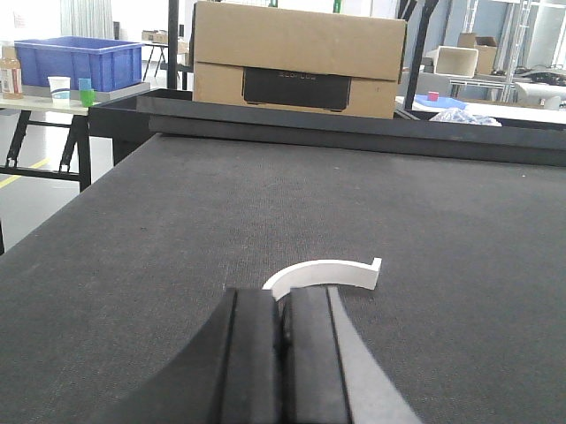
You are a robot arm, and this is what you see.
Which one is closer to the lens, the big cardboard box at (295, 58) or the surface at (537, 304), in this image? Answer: surface at (537, 304)
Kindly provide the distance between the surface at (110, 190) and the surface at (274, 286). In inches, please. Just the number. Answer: 14.0
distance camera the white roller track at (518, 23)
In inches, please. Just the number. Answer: no white roller track visible
